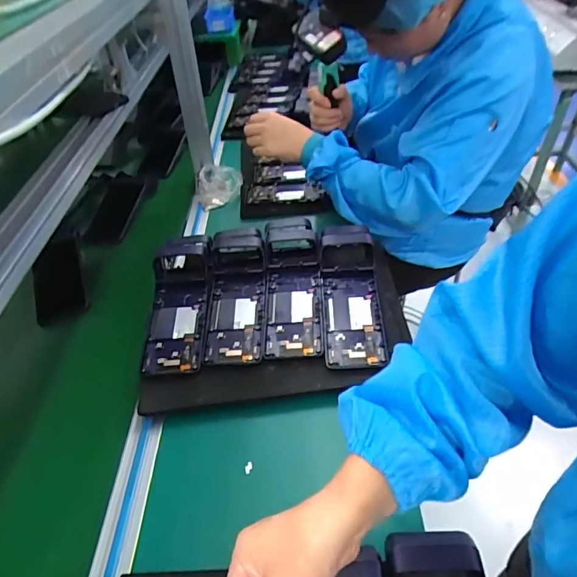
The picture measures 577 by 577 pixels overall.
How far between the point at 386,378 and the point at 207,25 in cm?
166.6

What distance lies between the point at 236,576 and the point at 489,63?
2.592 ft

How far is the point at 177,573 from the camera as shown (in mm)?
441

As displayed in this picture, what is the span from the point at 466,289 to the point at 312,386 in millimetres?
285

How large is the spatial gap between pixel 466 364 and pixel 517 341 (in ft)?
0.128

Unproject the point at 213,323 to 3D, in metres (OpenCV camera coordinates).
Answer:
(-0.108, 0.050, 0.652)

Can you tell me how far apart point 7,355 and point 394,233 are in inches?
27.62

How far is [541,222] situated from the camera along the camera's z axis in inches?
11.32

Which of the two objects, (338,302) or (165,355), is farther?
(338,302)

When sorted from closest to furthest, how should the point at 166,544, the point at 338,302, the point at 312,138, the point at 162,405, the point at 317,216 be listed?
the point at 166,544, the point at 162,405, the point at 338,302, the point at 312,138, the point at 317,216

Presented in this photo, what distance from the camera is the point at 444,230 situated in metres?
1.003

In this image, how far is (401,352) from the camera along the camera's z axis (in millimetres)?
350

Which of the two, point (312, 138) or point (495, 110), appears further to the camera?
point (312, 138)

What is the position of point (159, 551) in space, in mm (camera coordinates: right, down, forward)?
(-130, 265, 458)

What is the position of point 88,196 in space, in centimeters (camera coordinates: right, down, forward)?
(-44.2, -20.2, 100.8)

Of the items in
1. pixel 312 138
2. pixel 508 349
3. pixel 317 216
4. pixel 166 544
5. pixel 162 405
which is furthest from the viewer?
pixel 317 216

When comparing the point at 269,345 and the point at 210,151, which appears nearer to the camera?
the point at 269,345

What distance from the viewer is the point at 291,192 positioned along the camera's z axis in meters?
0.940

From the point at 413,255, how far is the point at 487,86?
396mm

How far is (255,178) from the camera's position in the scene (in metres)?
1.014

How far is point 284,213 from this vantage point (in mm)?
930

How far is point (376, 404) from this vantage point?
1.086 feet

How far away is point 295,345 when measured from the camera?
613mm
